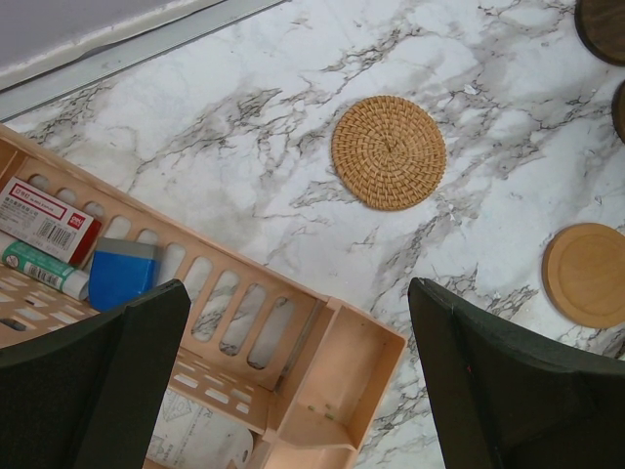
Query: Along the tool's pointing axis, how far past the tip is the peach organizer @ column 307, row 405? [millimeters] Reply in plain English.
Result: For the fingertips to be even with the peach organizer @ column 307, row 405, the arm must advance 10 millimeters.
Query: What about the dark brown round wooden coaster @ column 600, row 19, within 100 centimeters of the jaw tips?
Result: Yep
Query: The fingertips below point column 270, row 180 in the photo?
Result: Yep.
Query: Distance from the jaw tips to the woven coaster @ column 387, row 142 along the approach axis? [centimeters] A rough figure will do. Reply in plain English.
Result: Along the gripper's pointing direction, the woven coaster @ column 387, row 142 lies ahead of the fingertips by 19 centimeters.
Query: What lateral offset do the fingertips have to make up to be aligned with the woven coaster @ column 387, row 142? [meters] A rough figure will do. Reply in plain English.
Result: To be in line with the woven coaster @ column 387, row 142, the fingertips should slide 0.07 meters to the right.
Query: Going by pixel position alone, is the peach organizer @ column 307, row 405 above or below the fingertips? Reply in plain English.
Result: In the camera image, the peach organizer @ column 307, row 405 is below the fingertips.
